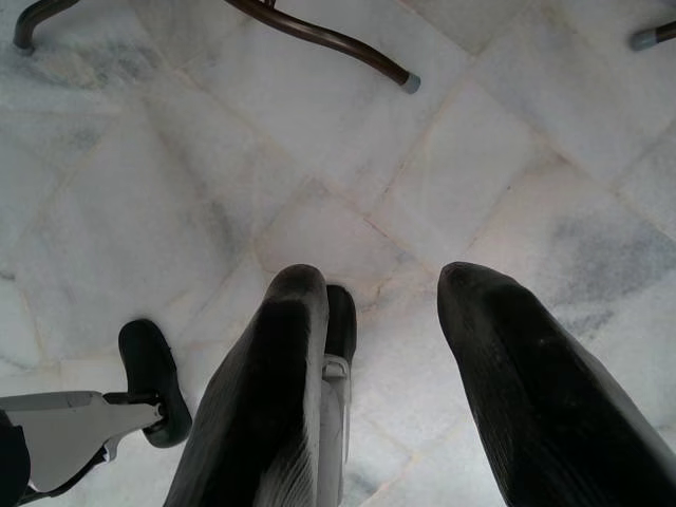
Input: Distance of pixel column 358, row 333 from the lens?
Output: Around 63.2 centimeters
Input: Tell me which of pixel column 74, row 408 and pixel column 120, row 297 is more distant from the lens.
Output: Pixel column 120, row 297
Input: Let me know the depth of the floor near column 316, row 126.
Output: Around 64.1 centimeters
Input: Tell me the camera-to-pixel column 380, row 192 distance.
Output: Around 63.3 centimeters
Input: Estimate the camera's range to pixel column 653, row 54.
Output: Around 61.2 centimeters
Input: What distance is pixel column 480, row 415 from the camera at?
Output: Around 8.0 centimeters
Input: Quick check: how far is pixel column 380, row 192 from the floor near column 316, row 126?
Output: Around 14.0 centimeters
